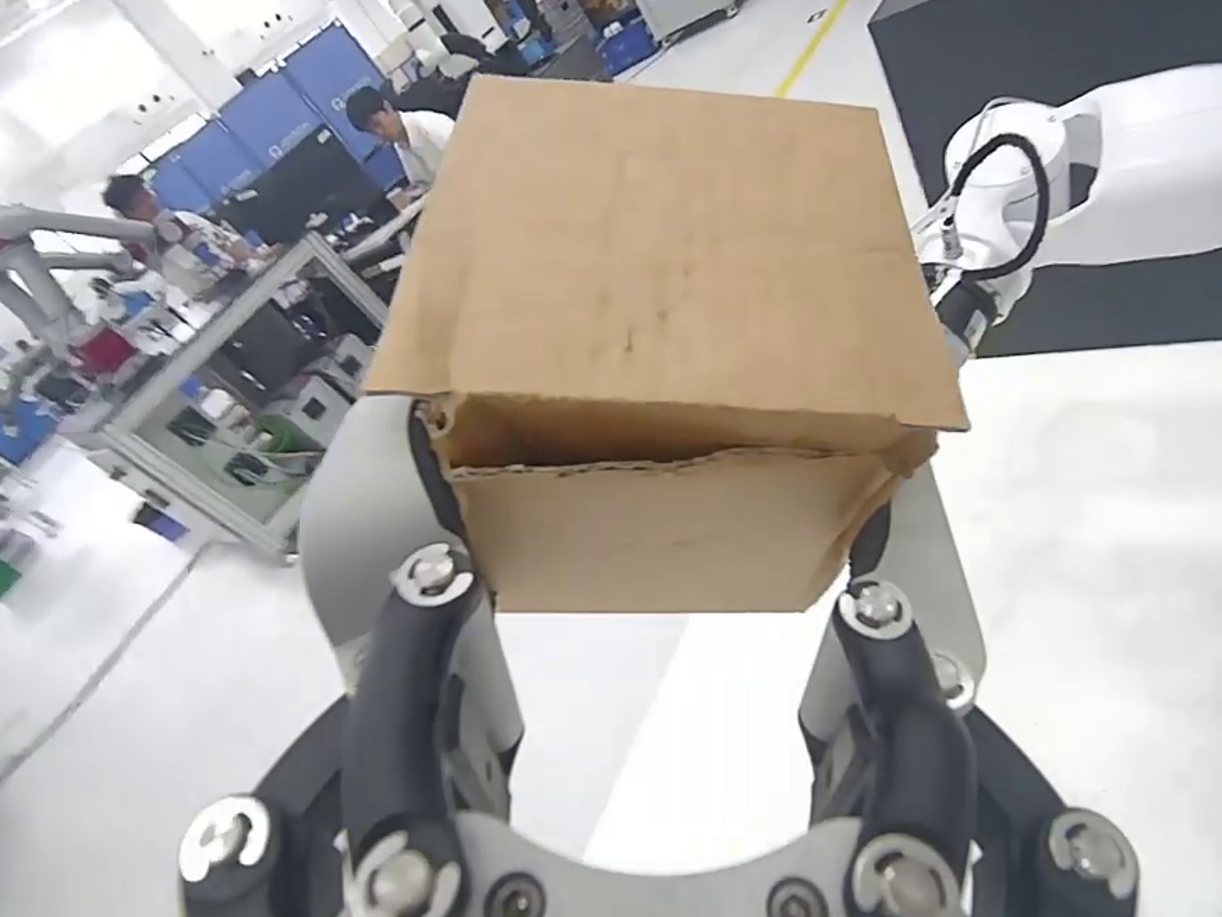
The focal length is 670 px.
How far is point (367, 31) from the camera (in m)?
6.433
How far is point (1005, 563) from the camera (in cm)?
59.9
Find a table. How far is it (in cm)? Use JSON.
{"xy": [1180, 537], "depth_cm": 53.0}
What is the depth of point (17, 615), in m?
4.807
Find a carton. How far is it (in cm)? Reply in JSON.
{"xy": [665, 354], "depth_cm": 9.4}
